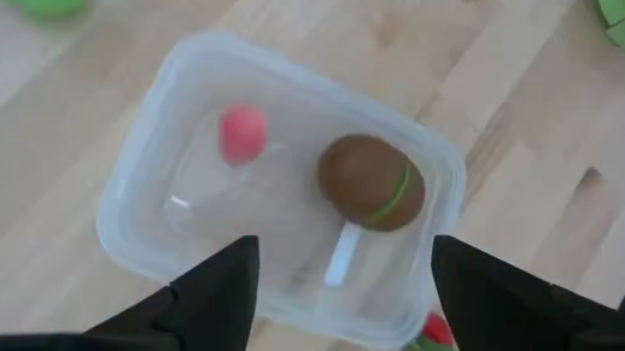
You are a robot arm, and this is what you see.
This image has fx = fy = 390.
1. How far is the tub @ (155, 185) from me, looking through this camera? [inches]
9.0 in
2. How far is pixel (377, 36) from where the picture was taken? [inches]
10.8 in
3. How far does the strawberry @ (434, 328) lie from the point of view of this shot? [inches]
9.4 in
4. So how far away from us is pixel (572, 158) in this picture? [inches]
12.1 in
5. Where along the depth axis is pixel (66, 53), counting from the camera? [inches]
8.8 in
6. So how far is the strawberry @ (434, 328) from pixel (66, 53)? [inches]
10.7 in
7. Is pixel (159, 173) nearer than 4 in to the camera or not? Reply YES or NO.
NO
8. From the viewpoint of this shot, is pixel (570, 275) under 19 in away? Reply YES or NO.
YES
